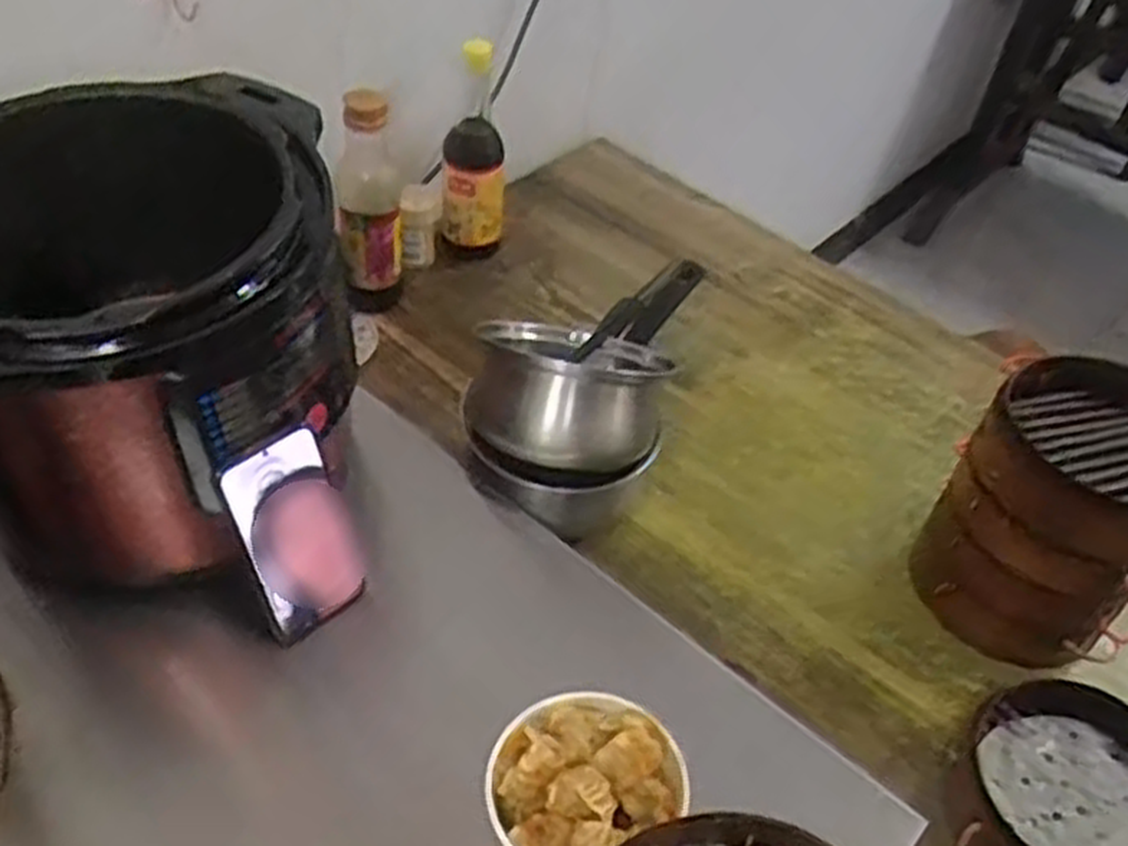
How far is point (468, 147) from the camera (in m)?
1.076
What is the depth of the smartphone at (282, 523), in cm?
71.9
